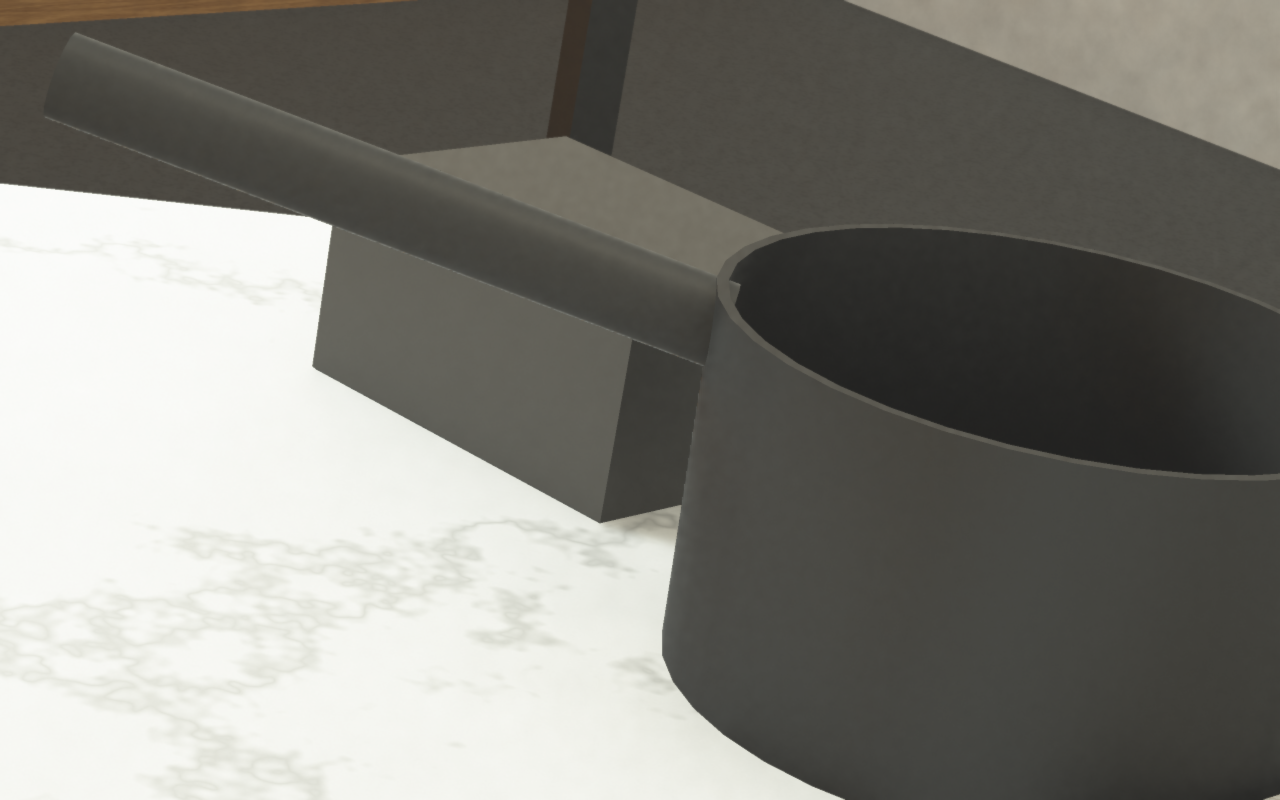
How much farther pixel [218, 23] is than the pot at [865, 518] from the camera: 120.2 inches.
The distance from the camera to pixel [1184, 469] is 35.5 inches.
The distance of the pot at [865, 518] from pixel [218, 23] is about 123.2 inches.
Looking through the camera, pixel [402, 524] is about 35.3 inches away.
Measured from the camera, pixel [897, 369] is 35.7 inches away.
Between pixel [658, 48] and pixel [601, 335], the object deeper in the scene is pixel [658, 48].
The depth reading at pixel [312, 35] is 151.0 inches.
